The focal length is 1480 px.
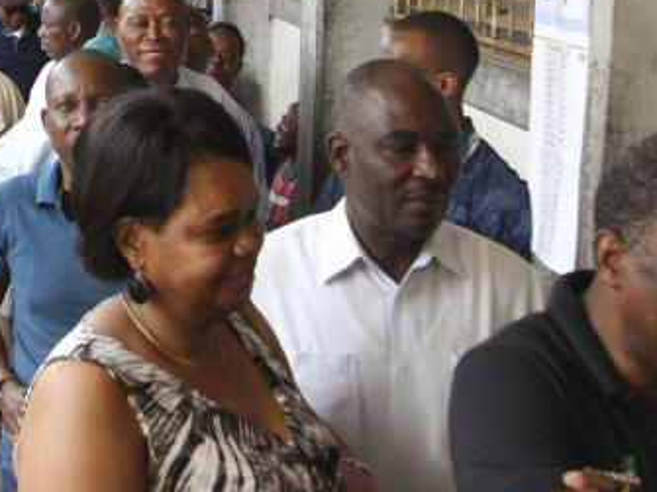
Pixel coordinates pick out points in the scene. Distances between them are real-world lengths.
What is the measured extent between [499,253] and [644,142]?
2.21 feet

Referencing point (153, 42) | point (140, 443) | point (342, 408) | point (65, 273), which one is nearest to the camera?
point (140, 443)

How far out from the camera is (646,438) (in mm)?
2167

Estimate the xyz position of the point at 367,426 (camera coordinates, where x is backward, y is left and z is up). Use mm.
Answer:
(-2717, -70, -330)

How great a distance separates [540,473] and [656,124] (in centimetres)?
217

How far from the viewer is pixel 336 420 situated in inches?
107

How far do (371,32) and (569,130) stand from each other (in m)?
3.45

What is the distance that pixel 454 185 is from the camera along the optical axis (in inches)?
114

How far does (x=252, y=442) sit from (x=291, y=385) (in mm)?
244

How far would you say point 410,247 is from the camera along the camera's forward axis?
2.82m

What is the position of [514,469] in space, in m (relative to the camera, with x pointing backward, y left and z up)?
(-2.05, -0.25, -0.31)

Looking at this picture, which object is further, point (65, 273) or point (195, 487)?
point (65, 273)

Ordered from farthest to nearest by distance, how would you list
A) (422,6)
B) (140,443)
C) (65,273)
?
(422,6)
(65,273)
(140,443)

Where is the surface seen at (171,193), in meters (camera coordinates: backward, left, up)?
(-2.22, 0.24, 0.08)

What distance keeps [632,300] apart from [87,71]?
2.11 meters

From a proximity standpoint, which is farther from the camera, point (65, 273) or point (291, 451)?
point (65, 273)

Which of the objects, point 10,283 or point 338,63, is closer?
point 10,283

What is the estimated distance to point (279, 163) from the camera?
7.78 meters

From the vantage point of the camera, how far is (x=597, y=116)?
4095 mm

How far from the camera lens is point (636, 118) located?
402cm

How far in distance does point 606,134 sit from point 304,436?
1.99m

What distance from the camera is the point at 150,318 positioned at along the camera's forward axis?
2.22 meters

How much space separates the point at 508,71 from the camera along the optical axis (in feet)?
18.9
